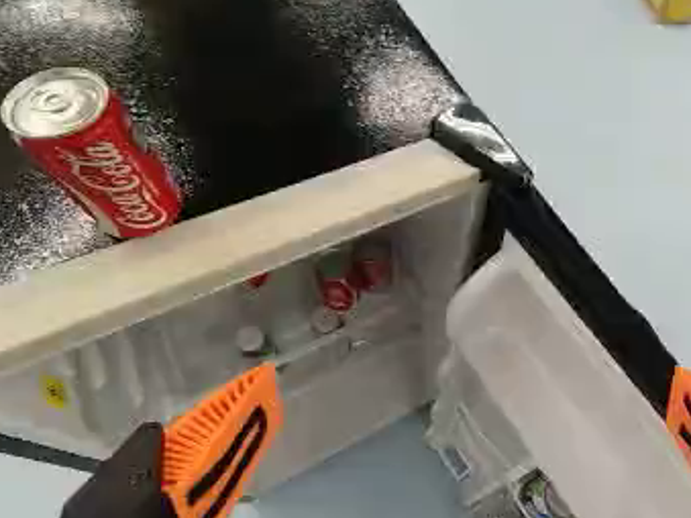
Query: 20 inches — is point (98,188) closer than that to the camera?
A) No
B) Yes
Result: B
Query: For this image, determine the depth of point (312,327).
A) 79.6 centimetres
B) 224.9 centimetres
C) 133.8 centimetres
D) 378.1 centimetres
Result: A
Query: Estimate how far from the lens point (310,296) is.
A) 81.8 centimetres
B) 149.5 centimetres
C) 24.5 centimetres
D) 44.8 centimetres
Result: A
